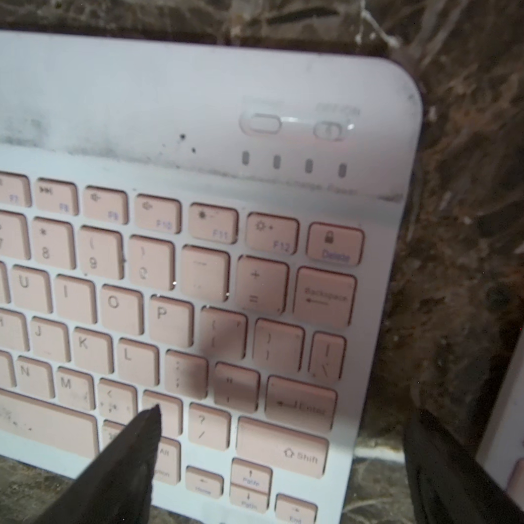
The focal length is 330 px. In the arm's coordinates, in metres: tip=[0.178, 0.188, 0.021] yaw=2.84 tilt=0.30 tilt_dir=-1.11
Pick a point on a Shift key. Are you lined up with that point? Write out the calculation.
Shift key: at (273, 446)
Spot straight below the gripper: (286, 408)
Gap right in the picture: about -0.005 m
Gap up in the picture: about -0.014 m
Picture right, in the arm's axes = (cos(yaw), sin(yaw)) = (cos(2.84), sin(2.84)) = (-0.955, 0.297)
Picture up, in the arm's axes = (-sin(yaw), cos(yaw)) = (-0.297, -0.955)
Move = gap right * picture right + gap up * picture up = -0.005 * (-0.955, 0.297) + (-0.014) * (-0.297, -0.955) = (0.009, 0.012) m
New position = tip + move = (0.178, 0.188) + (0.009, 0.012) = (0.187, 0.200) m
Distance to move = sqrt(0.009^2 + 0.012^2) = 0.015 m
Lined up (within 0.02 m)? 0.015 < 0.02, so yes
